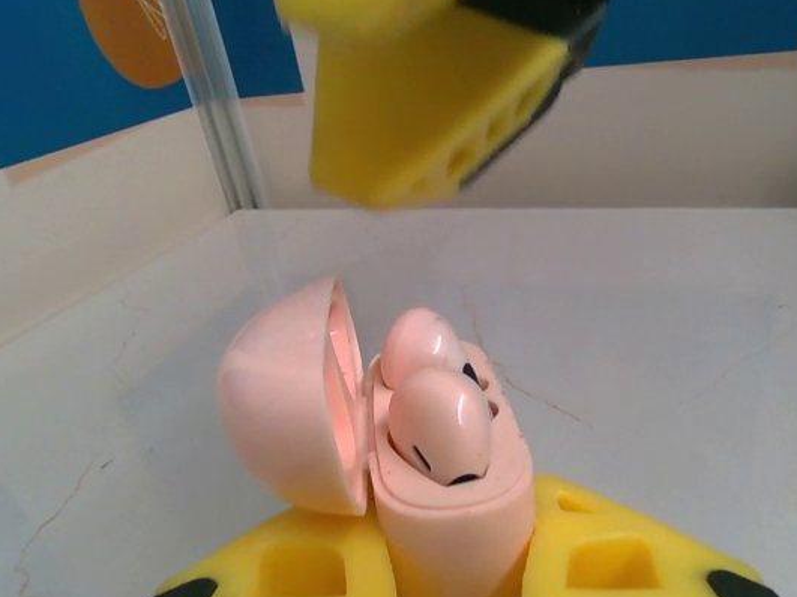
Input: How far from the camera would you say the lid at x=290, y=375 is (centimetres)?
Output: Approx. 7 centimetres
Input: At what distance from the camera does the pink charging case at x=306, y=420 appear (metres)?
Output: Approx. 0.06 metres
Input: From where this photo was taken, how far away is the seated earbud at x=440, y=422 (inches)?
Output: Approx. 3 inches
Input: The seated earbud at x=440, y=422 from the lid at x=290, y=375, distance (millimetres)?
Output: Approx. 18 millimetres
